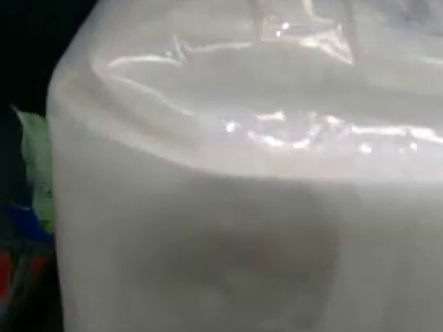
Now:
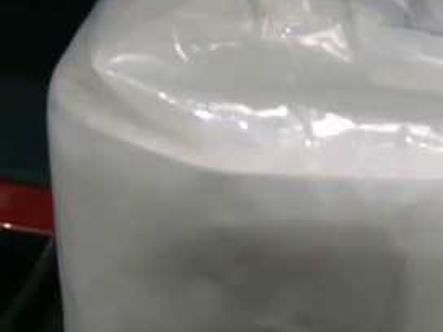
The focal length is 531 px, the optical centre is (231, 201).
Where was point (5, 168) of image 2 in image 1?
out of view
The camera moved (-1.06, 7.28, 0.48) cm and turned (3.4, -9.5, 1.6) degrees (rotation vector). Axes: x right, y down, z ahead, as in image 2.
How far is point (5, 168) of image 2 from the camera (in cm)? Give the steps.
Match in image 1: out of view, so can't triangulate
Depth by eye: about 41.5 cm
